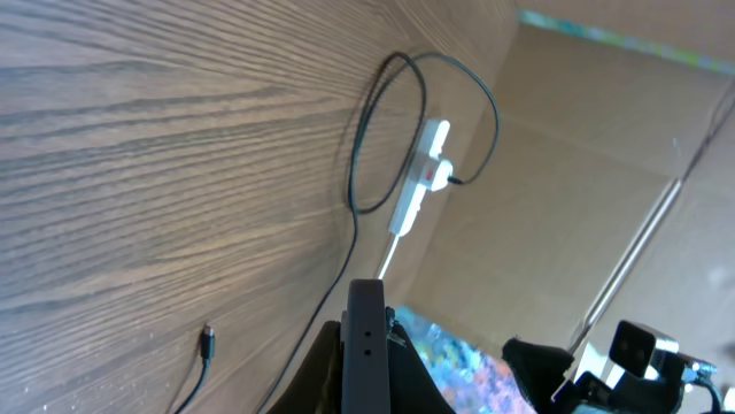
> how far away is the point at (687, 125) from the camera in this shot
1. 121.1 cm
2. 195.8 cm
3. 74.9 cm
3. 74.9 cm
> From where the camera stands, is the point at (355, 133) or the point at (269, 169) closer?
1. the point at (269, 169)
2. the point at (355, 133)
1. the point at (269, 169)
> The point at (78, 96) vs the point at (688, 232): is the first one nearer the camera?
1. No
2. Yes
2. Yes
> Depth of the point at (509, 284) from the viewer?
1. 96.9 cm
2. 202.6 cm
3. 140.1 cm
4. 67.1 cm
1. 96.9 cm
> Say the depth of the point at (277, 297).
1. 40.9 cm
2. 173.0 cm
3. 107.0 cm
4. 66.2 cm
1. 40.9 cm
